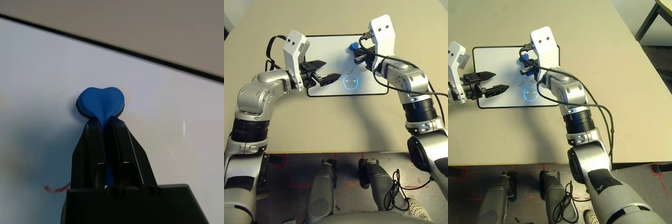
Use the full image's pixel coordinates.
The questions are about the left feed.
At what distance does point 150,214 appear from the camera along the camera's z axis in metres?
0.06

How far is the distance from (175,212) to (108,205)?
2.3 centimetres

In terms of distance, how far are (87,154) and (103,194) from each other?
0.03 metres

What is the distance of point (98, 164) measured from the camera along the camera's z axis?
0.283 ft

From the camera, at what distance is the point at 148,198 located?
2.55 inches

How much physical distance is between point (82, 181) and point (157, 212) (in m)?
0.03

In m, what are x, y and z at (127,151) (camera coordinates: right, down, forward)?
(0.008, 0.021, 0.096)

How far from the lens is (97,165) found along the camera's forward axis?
86 millimetres

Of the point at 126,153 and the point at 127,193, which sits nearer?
the point at 127,193

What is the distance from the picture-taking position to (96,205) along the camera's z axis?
0.207 ft

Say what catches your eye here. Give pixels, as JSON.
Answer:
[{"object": "blue eraser", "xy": [101, 100]}]

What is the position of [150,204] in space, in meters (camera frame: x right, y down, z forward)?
(0.013, 0.031, 0.063)

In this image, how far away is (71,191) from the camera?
0.07 meters

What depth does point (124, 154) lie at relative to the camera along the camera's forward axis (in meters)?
0.09

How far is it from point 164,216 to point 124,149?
0.133 ft

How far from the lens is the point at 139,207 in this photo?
0.200 ft
